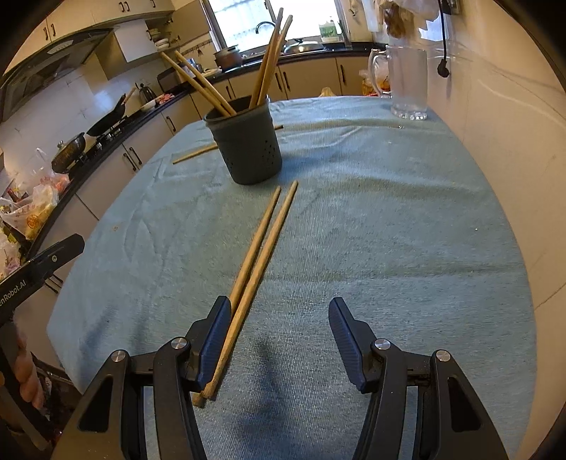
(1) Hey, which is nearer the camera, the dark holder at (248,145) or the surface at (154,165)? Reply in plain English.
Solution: The dark holder at (248,145) is closest.
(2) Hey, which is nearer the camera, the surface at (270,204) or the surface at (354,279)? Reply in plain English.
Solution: The surface at (354,279) is closest.
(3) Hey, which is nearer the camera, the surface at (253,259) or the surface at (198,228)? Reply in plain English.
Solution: The surface at (253,259) is closest.
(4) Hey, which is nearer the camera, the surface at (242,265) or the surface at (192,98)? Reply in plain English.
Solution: The surface at (242,265) is closest.
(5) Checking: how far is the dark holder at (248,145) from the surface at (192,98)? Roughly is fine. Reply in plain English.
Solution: Close to 160 centimeters.
